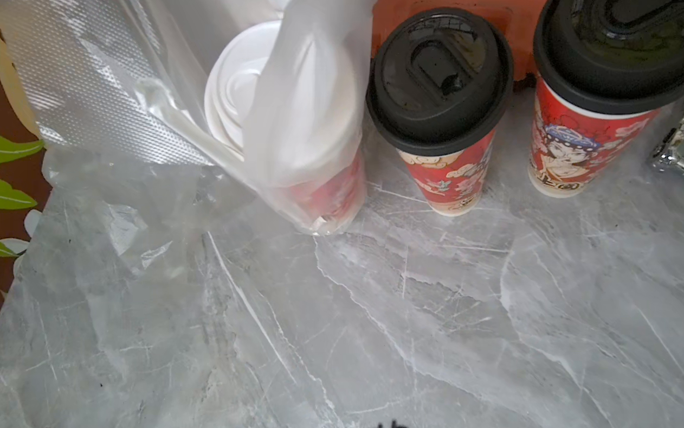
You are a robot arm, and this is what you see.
- For this image, determine the depth of the spot at (565, 358). I need it in inches. Just the number.
= 11.6
- I need to know which is nearer the camera, the spot at (497, 44) or the spot at (269, 234).
= spot at (497, 44)
- Depth-wise, the spot at (578, 379) or the spot at (33, 403): which comes first?
= spot at (578, 379)
- The spot at (216, 370) — depth in inches? Just the number.
= 16.1
- does the spot at (102, 348) exceed 30 inches in distance from the camera
Reply YES or NO.
= NO
- The spot at (269, 234) and the spot at (33, 403): distance in inches? Just the number.
= 14.5
